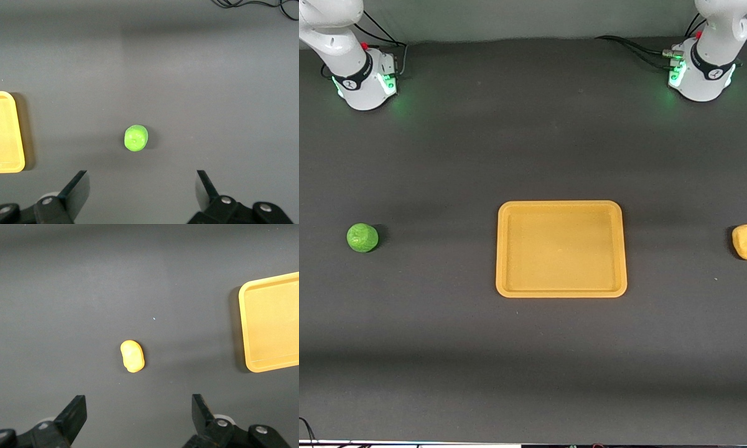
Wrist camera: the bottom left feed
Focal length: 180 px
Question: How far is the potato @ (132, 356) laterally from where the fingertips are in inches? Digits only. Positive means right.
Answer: -1.6

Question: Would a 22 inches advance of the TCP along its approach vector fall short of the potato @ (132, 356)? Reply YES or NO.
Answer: NO

